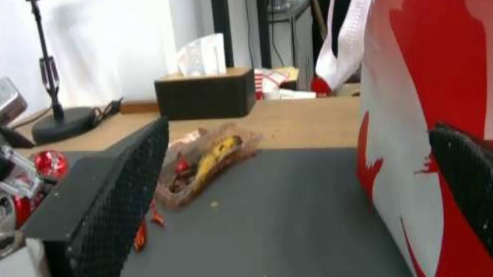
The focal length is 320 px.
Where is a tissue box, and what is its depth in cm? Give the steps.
Position in the image: (223, 96)
Endpoints: (157, 100), (254, 90)
Apparent size = √((254 − 157)² + (100 − 90)²) = 98 px
True size ≈ 23.8 cm
Depth = focal length × true size ÷ apparent size = 320 × 23.8 ÷ 98 = 77.7 cm
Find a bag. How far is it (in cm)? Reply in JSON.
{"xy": [467, 38], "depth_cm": 18.0}
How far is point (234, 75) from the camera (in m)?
0.74
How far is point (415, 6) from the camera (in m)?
0.23
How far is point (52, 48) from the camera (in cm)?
95.7
